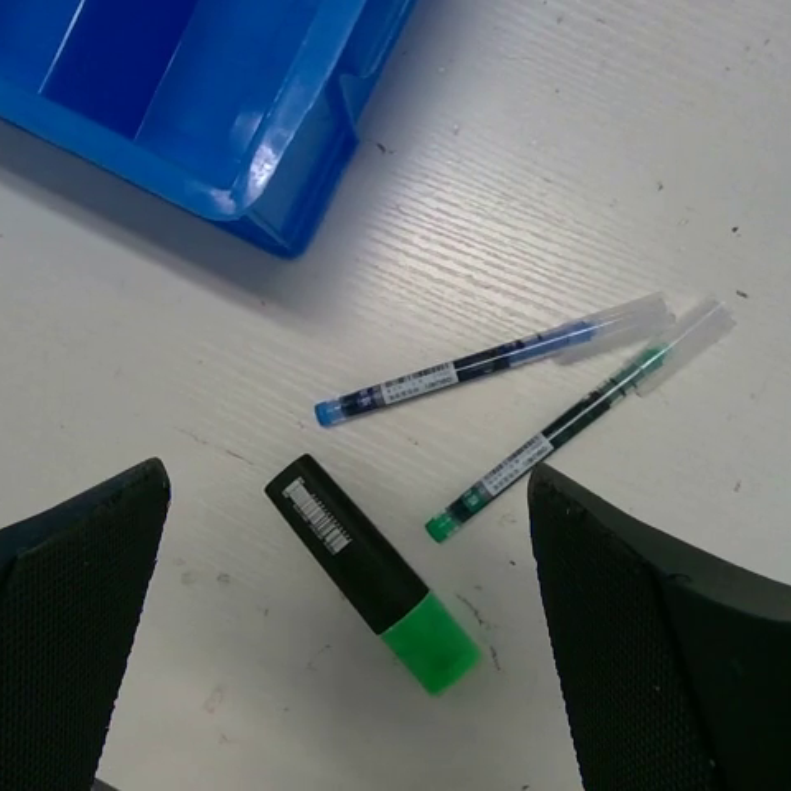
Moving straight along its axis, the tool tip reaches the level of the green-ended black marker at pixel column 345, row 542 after 3.5 centimeters.
